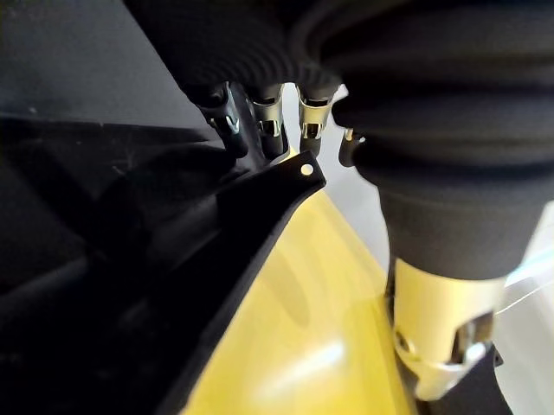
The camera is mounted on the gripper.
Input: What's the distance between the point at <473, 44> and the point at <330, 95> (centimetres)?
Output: approx. 8.9 cm
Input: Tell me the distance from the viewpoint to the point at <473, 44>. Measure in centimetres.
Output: approx. 3.9 cm
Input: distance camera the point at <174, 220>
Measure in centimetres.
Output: approx. 10.6 cm
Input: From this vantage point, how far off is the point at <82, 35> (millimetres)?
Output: approx. 94 mm
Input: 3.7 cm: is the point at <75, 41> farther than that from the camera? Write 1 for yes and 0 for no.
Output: 1
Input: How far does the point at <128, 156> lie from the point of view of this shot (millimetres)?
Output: approx. 99 mm
